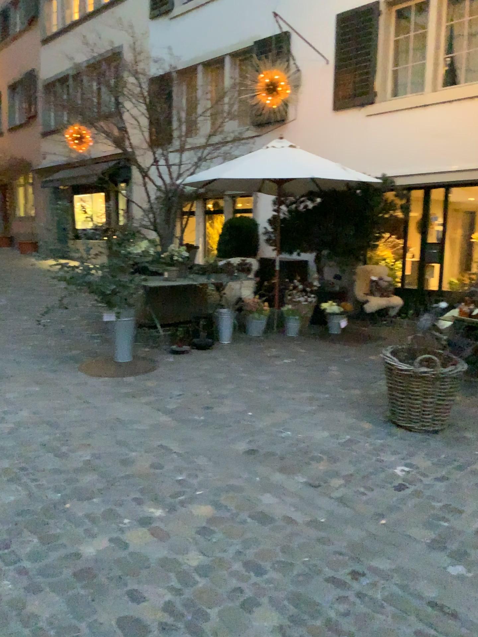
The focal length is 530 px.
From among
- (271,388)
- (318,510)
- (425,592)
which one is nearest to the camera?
(425,592)

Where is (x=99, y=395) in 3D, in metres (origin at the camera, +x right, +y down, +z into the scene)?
(-1.07, 0.65, 4.09)

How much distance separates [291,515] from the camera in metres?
2.54

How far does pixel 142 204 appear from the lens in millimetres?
4789

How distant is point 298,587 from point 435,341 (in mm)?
3340

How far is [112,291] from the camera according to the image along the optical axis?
470cm

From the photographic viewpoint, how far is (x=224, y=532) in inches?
91.6

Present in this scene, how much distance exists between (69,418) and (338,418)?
1.90 m

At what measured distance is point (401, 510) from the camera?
265cm

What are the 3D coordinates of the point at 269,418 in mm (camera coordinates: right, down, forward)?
(224, 771, 3818)

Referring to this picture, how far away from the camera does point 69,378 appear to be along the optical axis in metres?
4.46

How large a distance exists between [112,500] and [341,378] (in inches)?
110

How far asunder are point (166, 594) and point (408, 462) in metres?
1.84

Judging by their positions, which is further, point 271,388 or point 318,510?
point 271,388

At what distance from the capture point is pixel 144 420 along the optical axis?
12.0ft

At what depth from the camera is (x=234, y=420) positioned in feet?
12.3

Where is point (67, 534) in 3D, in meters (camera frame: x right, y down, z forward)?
(-0.73, 0.95, 2.24)

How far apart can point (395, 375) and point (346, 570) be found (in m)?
1.80

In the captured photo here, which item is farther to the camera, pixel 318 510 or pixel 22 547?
pixel 318 510

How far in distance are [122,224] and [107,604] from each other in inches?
144

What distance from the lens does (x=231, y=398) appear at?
13.8 feet

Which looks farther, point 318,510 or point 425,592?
point 318,510

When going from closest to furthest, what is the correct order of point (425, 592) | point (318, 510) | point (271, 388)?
point (425, 592), point (318, 510), point (271, 388)
